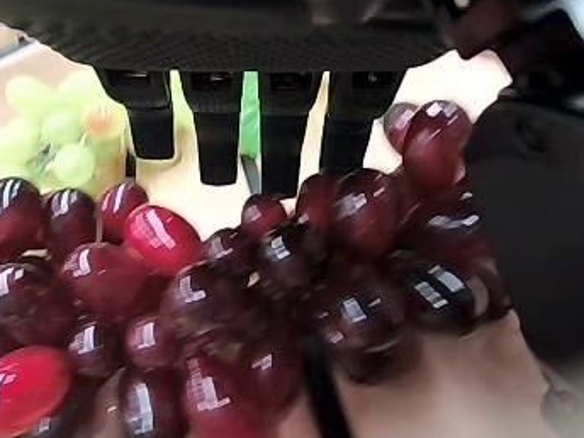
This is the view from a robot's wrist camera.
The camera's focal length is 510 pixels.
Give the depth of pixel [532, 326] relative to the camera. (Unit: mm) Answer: 85 mm.
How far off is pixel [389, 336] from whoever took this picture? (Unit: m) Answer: I'd say 0.138 m.
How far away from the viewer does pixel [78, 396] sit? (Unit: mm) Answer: Depth: 147 mm.
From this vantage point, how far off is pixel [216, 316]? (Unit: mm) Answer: 145 mm, roughly.
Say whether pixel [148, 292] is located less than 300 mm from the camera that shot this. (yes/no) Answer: yes
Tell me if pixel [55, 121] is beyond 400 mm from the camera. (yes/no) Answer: no
